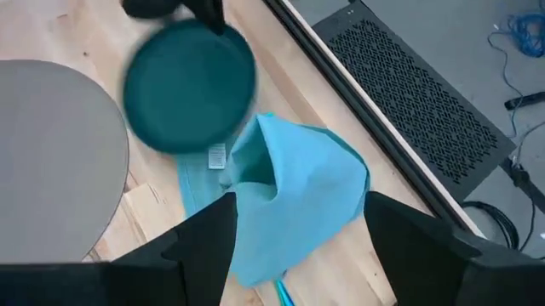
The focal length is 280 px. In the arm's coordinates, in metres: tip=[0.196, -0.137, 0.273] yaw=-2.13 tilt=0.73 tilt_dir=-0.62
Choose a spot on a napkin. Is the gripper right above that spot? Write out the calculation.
Napkin: at (297, 184)
Spot straight below the gripper: (276, 239)
Gap right in the picture ≈ 0.015 m
Gap up in the picture ≈ 0.041 m
Picture right, in the arm's axes = (cos(yaw), sin(yaw)) = (cos(-2.13), sin(-2.13)) = (-0.531, -0.848)
Picture up, in the arm's axes = (-sin(yaw), cos(yaw)) = (0.848, -0.531)
Move = gap right × picture right + gap up × picture up = 0.015 × (-0.531, -0.848) + 0.041 × (0.848, -0.531) = (0.027, -0.034) m
New position = tip + move = (0.196, -0.137) + (0.027, -0.034) = (0.223, -0.171) m
Distance to move = √(0.027² + (-0.034)²) = 0.043 m
Lined up (within 0.02 m)? 0.043 ≥ 0.02, so no
